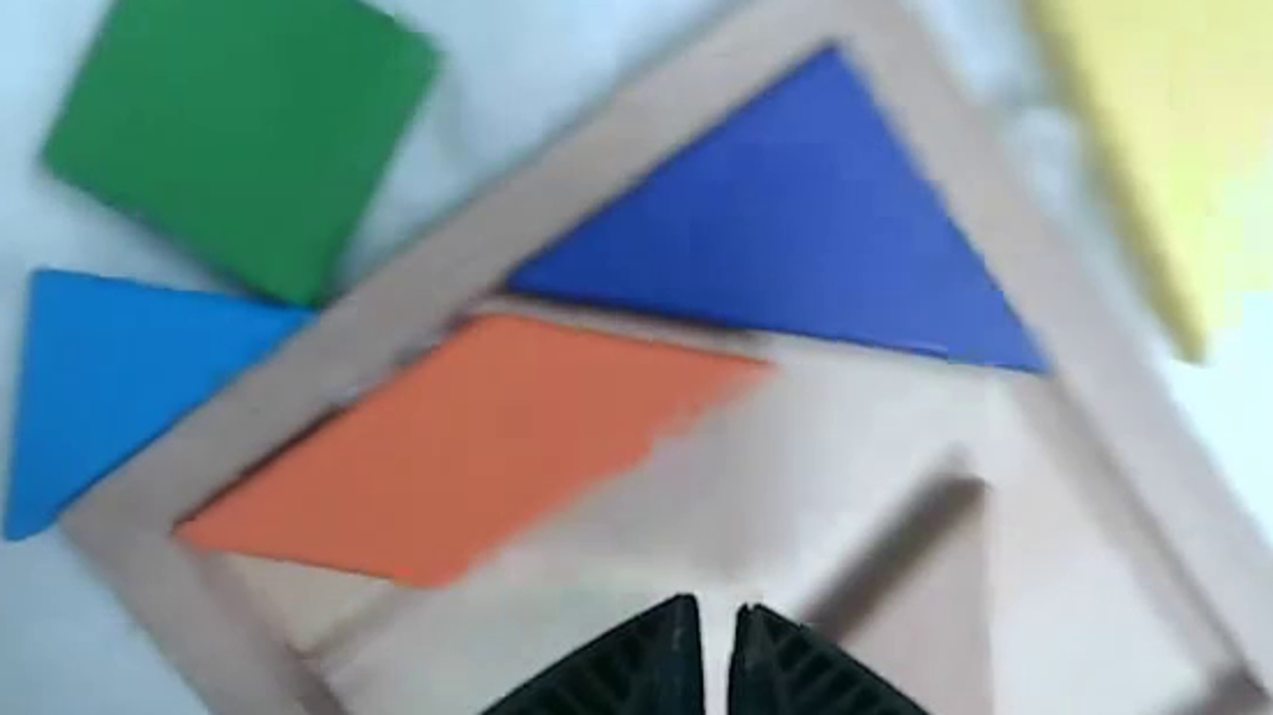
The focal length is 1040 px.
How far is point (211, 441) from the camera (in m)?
0.128
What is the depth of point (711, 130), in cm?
12.3
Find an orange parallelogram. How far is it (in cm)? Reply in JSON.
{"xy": [462, 441], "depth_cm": 12.8}
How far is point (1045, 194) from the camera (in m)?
0.135
